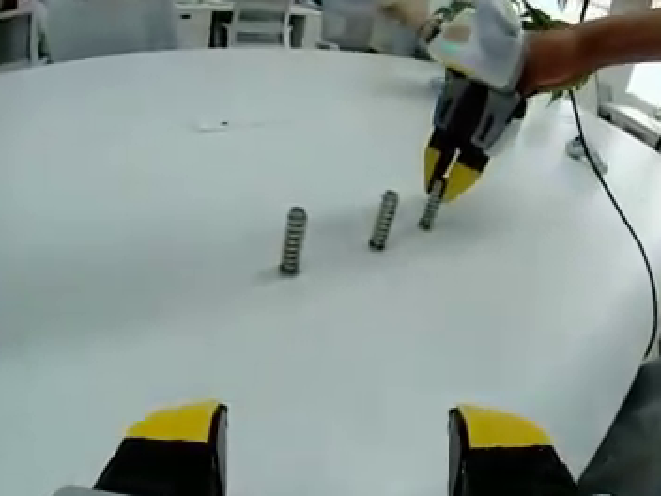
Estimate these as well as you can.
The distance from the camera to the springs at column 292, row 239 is 11.7 inches.
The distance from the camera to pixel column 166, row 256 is 12.2 inches.
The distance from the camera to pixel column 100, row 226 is 12.7 inches.
